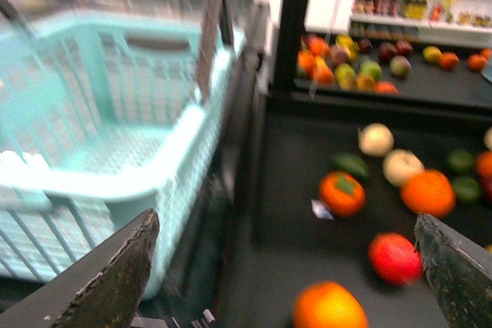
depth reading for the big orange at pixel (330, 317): 42.0 cm.
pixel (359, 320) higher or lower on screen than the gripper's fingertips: Lower.
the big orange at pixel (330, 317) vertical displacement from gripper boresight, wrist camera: Down: 32.6 cm.
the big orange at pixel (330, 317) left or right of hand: Right.
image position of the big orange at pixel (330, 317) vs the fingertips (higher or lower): Lower.
